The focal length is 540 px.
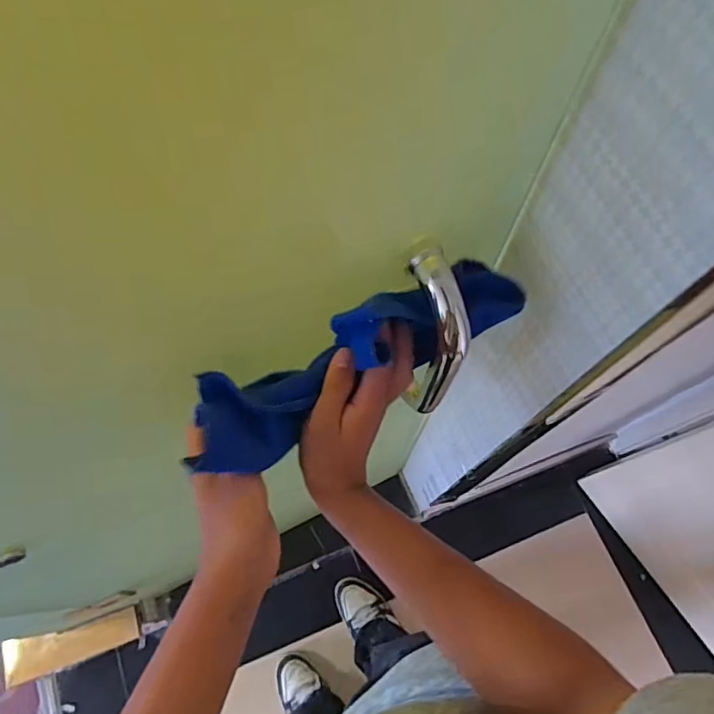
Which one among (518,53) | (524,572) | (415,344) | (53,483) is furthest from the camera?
(524,572)

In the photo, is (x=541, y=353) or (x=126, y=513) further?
(x=126, y=513)

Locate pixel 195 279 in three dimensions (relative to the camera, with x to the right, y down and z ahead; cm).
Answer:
(-19.1, -9.2, 63.6)

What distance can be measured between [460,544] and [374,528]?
1.151 m

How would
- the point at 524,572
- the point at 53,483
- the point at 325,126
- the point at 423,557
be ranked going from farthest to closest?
the point at 524,572
the point at 53,483
the point at 325,126
the point at 423,557

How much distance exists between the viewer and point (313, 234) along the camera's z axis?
2.205 feet

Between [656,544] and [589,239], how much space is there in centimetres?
115.4

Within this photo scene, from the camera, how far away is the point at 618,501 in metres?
1.306

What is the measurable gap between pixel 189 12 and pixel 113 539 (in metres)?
0.929

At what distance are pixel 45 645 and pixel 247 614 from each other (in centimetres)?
105.9

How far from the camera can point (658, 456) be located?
3.754ft

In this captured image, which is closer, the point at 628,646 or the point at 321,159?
the point at 321,159

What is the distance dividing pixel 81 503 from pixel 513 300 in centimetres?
95.0

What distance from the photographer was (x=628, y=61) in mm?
269

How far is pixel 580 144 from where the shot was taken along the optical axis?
32.4 cm

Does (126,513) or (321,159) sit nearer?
(321,159)

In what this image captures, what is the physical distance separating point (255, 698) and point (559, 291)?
1212mm

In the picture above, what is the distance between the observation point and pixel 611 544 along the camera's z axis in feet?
4.472

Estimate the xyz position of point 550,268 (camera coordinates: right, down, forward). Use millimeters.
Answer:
(146, -66, 405)

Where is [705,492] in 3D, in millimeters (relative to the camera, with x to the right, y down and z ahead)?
(684, 266, 1056)

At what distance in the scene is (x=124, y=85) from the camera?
1.892ft

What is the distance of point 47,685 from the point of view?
3.912ft

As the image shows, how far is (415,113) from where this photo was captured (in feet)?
2.056
